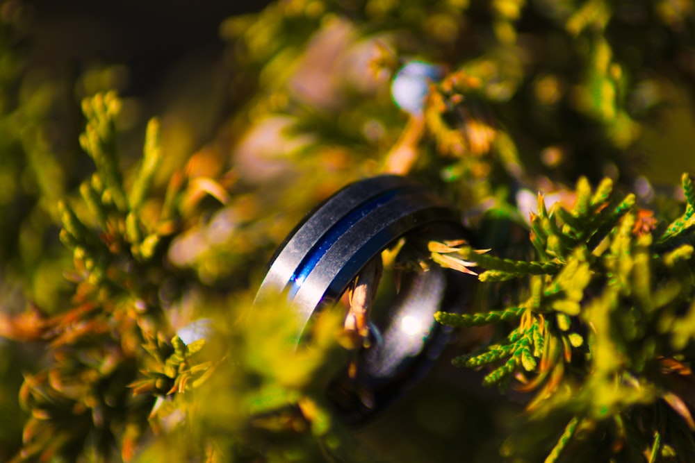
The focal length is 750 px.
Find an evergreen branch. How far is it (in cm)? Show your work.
Position in the image: (103, 144)
Edges: (96, 94), (119, 209)
Apparent size = sqrt((119 - 96)^2 + (209 - 94)^2) = 117 px
True size: about 1.2 cm
Distance = focal length * true size / apparent size = 750 * 1.2 / 117 = 7.7 cm
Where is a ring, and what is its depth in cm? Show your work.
Position in the image: (343, 260)
Edges: (360, 181), (387, 406)
Apparent size = sqrt((387 - 360)^2 + (406 - 181)^2) = 227 px
True size: about 2.1 cm
Distance = focal length * true size / apparent size = 750 * 2.1 / 227 = 6.9 cm
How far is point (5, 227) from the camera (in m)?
0.102
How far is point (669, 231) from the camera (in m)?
0.067
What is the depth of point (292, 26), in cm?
10.2
